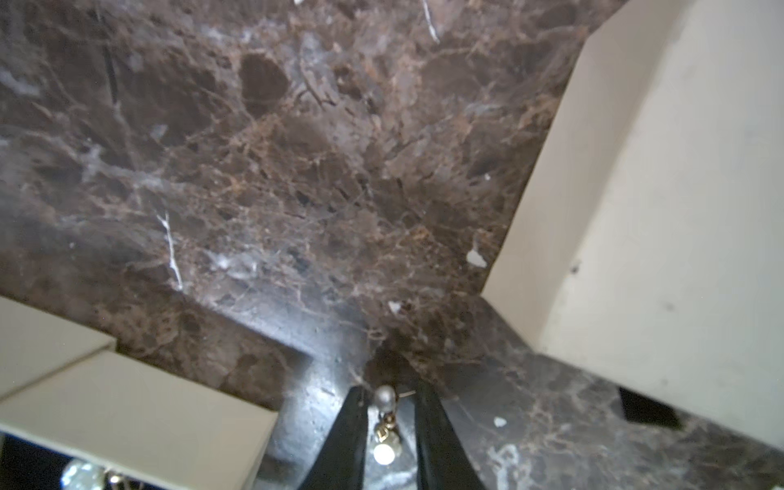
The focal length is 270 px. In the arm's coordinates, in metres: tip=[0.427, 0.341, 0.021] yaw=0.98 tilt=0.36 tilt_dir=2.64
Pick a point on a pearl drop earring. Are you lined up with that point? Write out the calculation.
Pearl drop earring: pixel (384, 399)
Spot straight below the gripper: (392, 400)
Gap right in the picture ~ -0.003 m
Gap up in the picture ~ 0.001 m
Picture right, in the arm's axes = (cos(yaw), sin(yaw)) = (cos(0.98), sin(0.98)) = (0.557, 0.830)
Picture up, in the arm's axes = (-sin(yaw), cos(yaw)) = (-0.830, 0.557)
Move = gap right * picture right + gap up * picture up = -0.003 * (0.557, 0.830) + 0.001 * (-0.830, 0.557) = (-0.003, -0.002) m
New position = tip + move = (0.427, 0.341) + (-0.003, -0.002) = (0.424, 0.339) m
Length of the move = sqrt((-0.003)**2 + (-0.002)**2) = 0.004 m
Lined up (within 0.02 m)? 0.004 < 0.02, so yes
